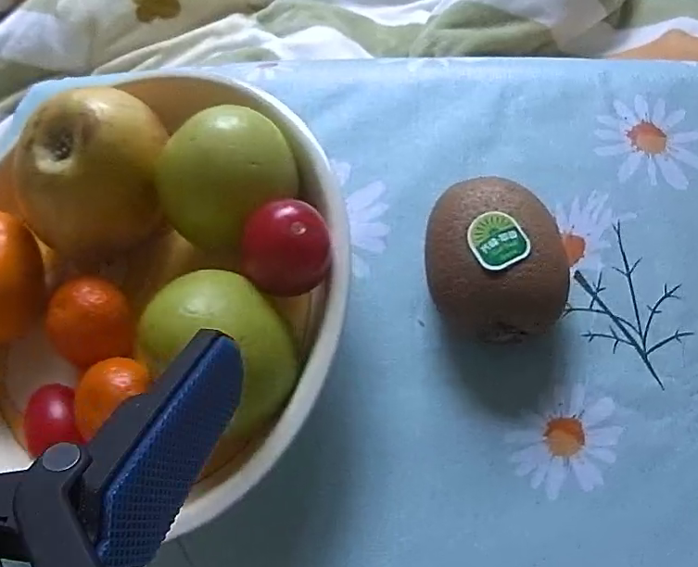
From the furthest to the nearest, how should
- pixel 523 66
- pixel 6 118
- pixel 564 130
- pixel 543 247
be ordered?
pixel 6 118, pixel 523 66, pixel 564 130, pixel 543 247

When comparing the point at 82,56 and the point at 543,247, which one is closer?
the point at 543,247

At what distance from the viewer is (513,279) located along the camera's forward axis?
0.575 feet

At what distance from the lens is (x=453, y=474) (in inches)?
7.32

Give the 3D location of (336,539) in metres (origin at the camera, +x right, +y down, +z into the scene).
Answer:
(-0.009, 0.088, 0.184)

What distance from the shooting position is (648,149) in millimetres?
223

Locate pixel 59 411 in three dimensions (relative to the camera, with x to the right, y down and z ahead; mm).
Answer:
(-107, 50, 186)

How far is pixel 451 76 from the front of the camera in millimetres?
260

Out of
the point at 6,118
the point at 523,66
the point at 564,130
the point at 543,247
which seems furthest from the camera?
the point at 6,118

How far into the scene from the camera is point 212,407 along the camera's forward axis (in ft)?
0.364

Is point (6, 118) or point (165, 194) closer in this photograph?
point (165, 194)

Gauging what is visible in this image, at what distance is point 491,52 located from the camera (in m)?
0.427

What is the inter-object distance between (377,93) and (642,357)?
0.554ft

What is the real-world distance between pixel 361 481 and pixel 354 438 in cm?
1.6

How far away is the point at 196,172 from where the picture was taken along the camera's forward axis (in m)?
0.190

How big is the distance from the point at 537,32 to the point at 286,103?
0.914ft

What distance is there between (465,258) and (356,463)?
81 mm

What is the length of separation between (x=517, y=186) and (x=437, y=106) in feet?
0.253

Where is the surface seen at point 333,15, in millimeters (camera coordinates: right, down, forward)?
(-24, -267, 534)

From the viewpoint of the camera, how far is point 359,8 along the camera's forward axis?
55.1cm

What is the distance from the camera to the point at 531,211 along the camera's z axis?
0.612ft

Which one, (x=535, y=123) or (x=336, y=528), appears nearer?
(x=336, y=528)

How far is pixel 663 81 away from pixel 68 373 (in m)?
0.307
